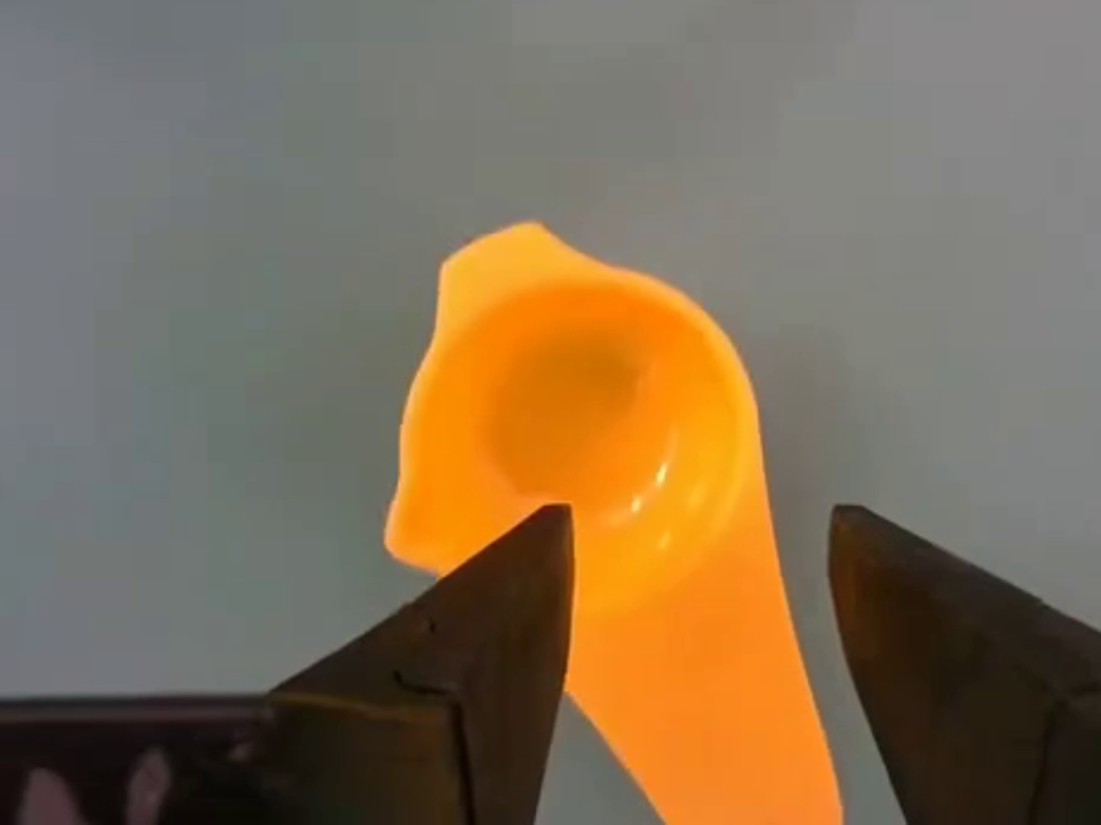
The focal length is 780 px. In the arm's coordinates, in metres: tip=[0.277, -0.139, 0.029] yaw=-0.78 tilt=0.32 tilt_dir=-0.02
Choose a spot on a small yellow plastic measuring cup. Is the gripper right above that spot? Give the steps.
Small yellow plastic measuring cup: pixel (582, 394)
Spot straight below the gripper: (684, 519)
Error right in the picture ≈ -0.014 m
Error up in the picture ≈ 0.018 m
Picture right, in the arm's axes = (cos(yaw), sin(yaw)) = (cos(-0.78), sin(-0.78)) = (0.711, -0.703)
Picture up, in the arm's axes = (-sin(yaw), cos(yaw)) = (0.703, 0.711)
Move = error right × picture right + error up × picture up = -0.014 × (0.711, -0.703) + 0.018 × (0.703, 0.711) = (0.003, 0.023) m
New position = tip + move = (0.277, -0.139) + (0.003, 0.023) = (0.280, -0.116) m
Length of the move = √(0.003² + 0.023²) = 0.023 m
Lined up (within 0.02 m)? 0.023 ≥ 0.02, so no
